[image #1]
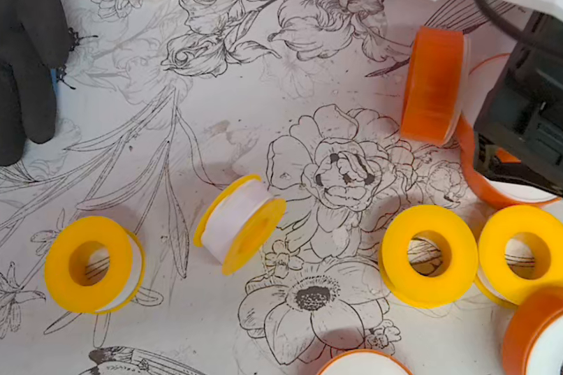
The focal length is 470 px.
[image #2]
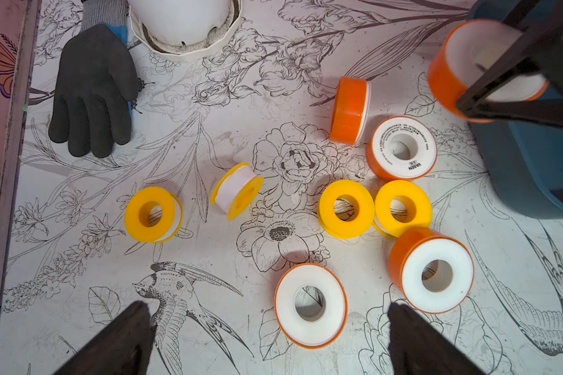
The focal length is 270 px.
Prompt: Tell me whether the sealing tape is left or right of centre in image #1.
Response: right

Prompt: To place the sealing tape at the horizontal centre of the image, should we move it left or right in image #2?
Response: left

